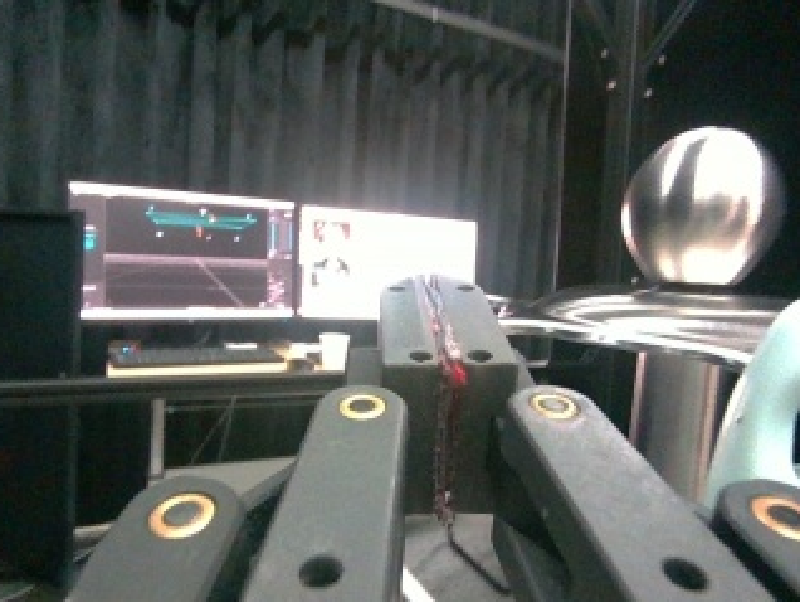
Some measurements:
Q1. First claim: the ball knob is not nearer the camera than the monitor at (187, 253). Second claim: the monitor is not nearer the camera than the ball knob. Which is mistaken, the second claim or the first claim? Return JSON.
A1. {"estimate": "the first claim"}

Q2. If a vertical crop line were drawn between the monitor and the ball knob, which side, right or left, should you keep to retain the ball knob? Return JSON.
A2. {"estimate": "right"}

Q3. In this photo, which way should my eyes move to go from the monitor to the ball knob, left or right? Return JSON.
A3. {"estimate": "right"}

